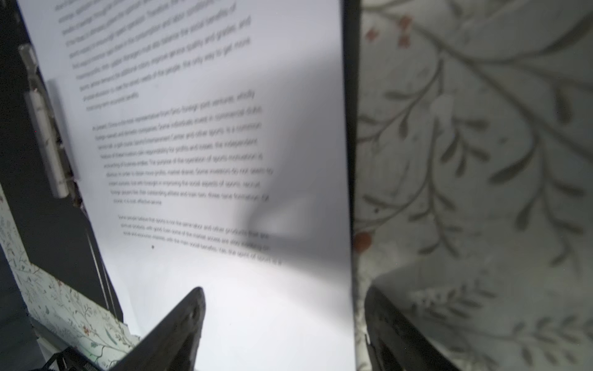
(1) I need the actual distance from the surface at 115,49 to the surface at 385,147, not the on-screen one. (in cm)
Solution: About 15.3 cm, straight-line.
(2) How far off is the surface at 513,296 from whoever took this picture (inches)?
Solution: The camera is 2.8 in from the surface at 513,296.
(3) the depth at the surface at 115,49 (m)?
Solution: Depth: 0.119 m.
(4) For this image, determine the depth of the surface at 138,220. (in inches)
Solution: The camera is 6.0 in from the surface at 138,220.
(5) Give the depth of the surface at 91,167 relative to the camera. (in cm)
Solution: It's roughly 16.0 cm from the lens.
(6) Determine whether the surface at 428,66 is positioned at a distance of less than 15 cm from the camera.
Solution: yes
